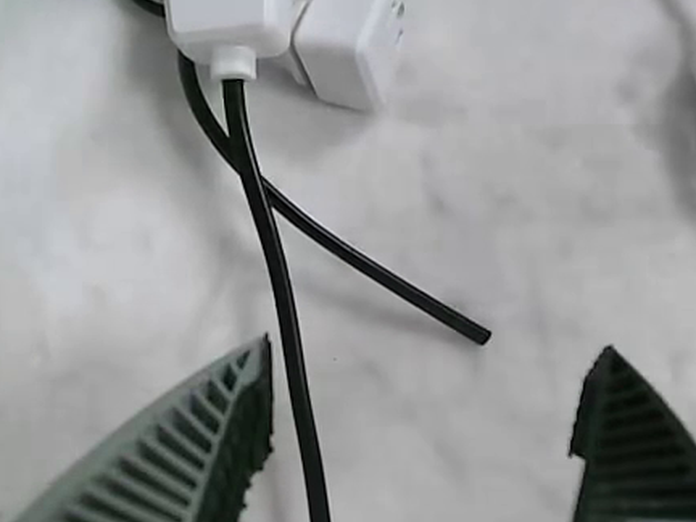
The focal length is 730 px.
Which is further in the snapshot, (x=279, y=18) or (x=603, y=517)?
(x=279, y=18)

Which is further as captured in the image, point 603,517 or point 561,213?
point 561,213

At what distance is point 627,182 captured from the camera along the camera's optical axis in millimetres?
189

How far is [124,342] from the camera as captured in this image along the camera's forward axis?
177 millimetres

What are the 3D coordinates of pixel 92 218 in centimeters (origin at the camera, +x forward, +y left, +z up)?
(18.4, 6.6, 1.1)

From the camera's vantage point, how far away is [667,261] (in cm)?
18.3

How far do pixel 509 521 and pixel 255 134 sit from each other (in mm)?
111

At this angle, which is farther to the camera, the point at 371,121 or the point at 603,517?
the point at 371,121

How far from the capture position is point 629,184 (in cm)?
18.8

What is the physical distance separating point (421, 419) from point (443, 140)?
0.072 m

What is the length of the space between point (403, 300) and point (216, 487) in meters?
0.090

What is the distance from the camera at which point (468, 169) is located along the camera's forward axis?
192 mm

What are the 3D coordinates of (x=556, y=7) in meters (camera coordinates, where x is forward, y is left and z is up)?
(0.199, -0.056, 0.069)

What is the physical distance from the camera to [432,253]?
0.612 feet

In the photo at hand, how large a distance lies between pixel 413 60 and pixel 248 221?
0.063 metres

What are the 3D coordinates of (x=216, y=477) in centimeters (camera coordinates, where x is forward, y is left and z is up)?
(9.8, 1.8, -2.9)

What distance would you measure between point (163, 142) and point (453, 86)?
79 mm

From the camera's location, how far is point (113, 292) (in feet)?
0.590

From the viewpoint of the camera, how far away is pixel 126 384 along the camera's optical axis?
0.175 metres

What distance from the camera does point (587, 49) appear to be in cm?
19.5
